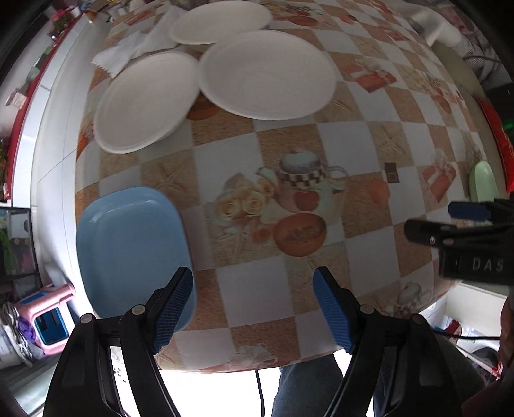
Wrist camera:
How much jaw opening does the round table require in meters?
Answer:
0.068
